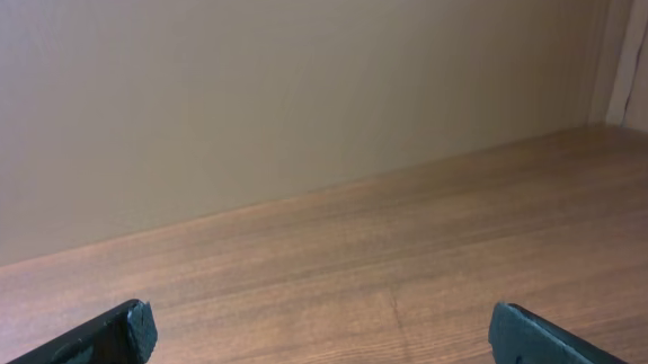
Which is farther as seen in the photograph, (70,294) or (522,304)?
(70,294)

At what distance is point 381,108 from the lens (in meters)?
0.58

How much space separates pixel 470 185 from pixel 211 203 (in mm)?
416

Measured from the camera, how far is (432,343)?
306mm

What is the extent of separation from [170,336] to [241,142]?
304 mm

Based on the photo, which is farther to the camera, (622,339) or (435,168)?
(435,168)

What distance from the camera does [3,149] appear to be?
54.7 centimetres

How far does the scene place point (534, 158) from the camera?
0.57 m

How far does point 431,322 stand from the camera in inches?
12.79

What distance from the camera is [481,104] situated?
59.9 centimetres

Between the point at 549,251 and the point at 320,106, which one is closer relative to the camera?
the point at 549,251

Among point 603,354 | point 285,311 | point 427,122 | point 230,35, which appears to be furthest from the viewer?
point 427,122

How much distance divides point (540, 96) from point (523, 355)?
2.087 ft

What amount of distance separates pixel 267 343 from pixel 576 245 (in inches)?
12.96

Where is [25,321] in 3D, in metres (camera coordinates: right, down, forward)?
(-0.381, 0.178, 0.459)

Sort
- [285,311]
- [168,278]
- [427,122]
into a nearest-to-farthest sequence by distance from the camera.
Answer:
1. [285,311]
2. [168,278]
3. [427,122]

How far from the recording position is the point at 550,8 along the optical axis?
545 mm

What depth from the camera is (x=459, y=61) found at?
56.5cm

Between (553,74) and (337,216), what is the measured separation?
0.42 meters

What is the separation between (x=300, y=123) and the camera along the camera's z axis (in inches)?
22.82

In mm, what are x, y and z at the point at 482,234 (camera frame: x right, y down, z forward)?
(185, 62, 425)

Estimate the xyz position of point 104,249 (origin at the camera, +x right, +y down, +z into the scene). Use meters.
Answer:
(-0.363, 0.112, 0.597)

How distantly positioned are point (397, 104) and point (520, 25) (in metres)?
0.21
